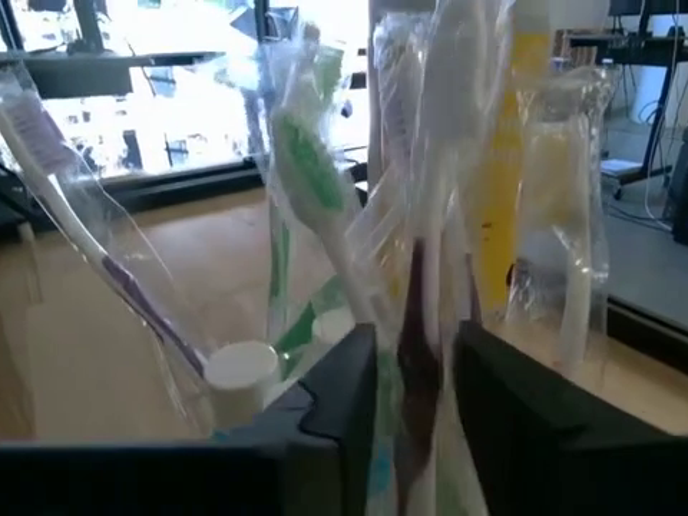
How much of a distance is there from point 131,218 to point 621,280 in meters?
2.11

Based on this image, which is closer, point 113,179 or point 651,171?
point 113,179

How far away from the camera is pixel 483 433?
0.268 feet

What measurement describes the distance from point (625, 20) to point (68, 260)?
11.630 ft

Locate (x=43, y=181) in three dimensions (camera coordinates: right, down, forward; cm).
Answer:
(-10.6, -2.7, 16.9)

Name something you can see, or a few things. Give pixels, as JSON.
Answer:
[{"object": "wrapped brush stem", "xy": [413, 288]}]

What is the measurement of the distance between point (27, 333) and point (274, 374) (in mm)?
276

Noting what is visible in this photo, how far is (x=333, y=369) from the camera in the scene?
7.8cm

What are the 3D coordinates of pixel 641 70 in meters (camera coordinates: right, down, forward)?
(1.994, -1.255, 2.935)

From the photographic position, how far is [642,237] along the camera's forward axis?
7.835ft

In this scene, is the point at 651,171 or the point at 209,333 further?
the point at 651,171

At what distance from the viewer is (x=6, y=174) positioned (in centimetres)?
49.8

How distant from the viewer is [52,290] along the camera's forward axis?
387mm

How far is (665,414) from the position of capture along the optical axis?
22.9cm

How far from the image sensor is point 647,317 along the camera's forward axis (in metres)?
0.29

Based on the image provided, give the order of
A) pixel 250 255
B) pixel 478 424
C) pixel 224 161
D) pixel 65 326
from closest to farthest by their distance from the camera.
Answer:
pixel 478 424 → pixel 65 326 → pixel 250 255 → pixel 224 161

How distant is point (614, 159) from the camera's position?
10.214 feet

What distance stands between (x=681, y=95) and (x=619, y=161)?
21.35 inches
